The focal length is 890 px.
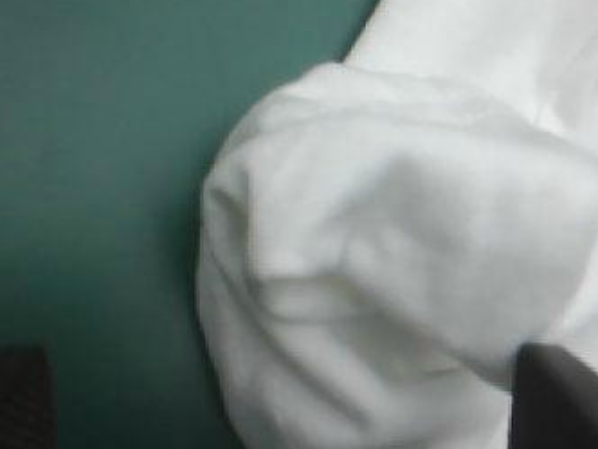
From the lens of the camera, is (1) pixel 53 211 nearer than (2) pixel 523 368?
No

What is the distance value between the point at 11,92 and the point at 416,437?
9.4cm

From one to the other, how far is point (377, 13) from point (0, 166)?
7.8cm

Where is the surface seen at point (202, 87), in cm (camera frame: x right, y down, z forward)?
(-1.9, -2.7, 17.1)

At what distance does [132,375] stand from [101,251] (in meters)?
0.023

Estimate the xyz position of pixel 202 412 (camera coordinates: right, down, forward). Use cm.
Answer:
(-1.8, 3.4, 16.5)

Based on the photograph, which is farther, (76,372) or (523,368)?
(76,372)

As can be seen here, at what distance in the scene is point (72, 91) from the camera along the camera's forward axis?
6.48 inches

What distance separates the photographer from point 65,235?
0.161 m

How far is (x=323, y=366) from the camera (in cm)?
14.1

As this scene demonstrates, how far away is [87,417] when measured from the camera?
0.159m

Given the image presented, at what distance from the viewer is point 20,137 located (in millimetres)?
161

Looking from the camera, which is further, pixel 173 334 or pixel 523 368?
pixel 173 334

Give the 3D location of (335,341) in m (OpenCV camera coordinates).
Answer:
(0.006, 0.018, 0.141)

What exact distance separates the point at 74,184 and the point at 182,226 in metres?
0.021

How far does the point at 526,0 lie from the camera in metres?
0.174

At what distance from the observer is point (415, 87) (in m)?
0.160

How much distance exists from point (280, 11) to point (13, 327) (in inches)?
3.09

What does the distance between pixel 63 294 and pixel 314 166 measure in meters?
0.056

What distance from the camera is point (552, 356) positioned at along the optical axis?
0.114 meters

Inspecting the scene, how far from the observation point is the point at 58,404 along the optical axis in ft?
0.518
